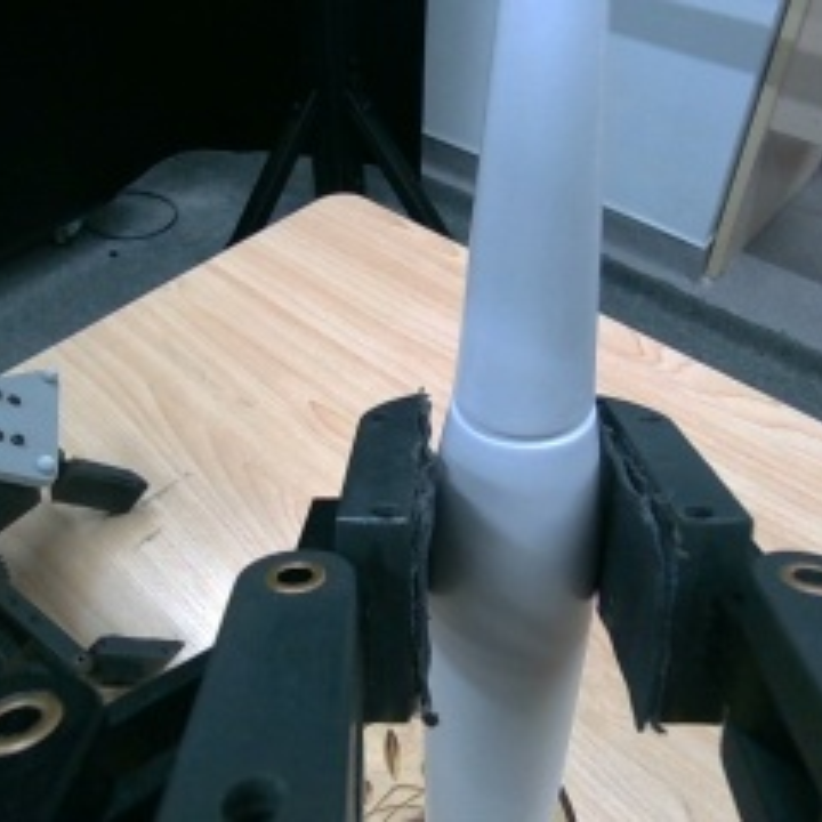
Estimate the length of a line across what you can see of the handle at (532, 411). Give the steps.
True span ≈ 1.7 cm
Edge pixels: (450, 407), (593, 414)
Span in pixels = √((593 - 450)² + (414 - 407)²) = 143 px
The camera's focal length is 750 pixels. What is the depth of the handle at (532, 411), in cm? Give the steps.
Distance from the camera = focal length × true span / span in pixels = 750 × 1.7 / 143 = 8.9 cm
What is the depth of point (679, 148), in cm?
135.7
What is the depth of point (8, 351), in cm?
132.8
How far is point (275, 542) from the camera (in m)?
0.37
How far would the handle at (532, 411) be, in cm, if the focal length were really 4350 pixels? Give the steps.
Distance from the camera = focal length × true span / span in pixels = 4350 × 1.7 / 143 = 51.7 cm
